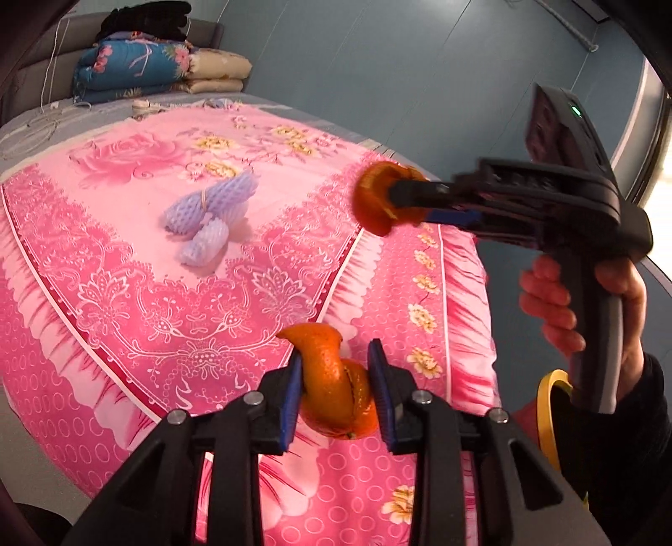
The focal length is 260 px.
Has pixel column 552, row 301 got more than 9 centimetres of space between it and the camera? Yes
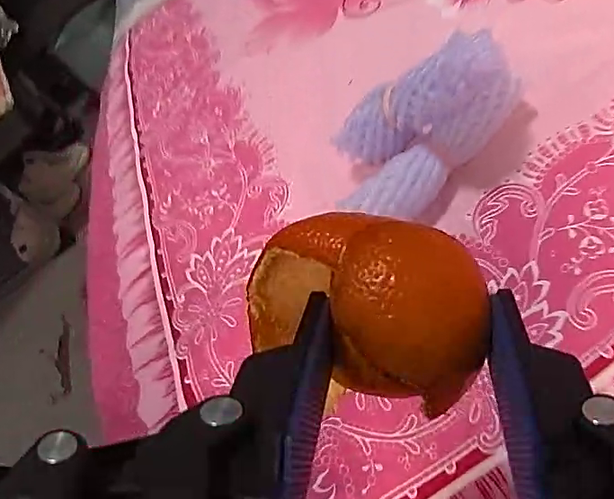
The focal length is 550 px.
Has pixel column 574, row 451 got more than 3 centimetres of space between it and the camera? Yes
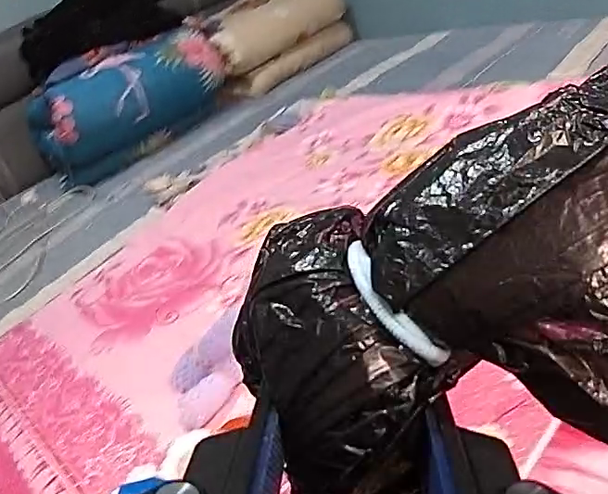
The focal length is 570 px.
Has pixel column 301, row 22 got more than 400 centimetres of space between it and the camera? No
